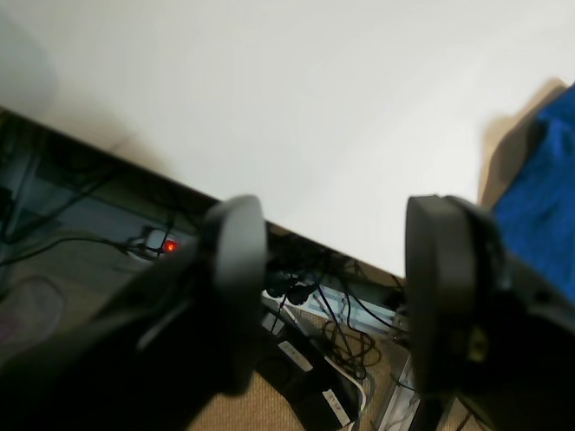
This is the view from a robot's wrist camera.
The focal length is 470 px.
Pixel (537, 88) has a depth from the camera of 20.7 centimeters.
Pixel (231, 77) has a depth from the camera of 20.8 centimeters.
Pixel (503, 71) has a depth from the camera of 20.7 centimeters.
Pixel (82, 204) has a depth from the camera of 86.4 centimeters.
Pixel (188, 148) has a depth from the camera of 20.7 centimeters.
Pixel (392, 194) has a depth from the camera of 20.7 centimeters.
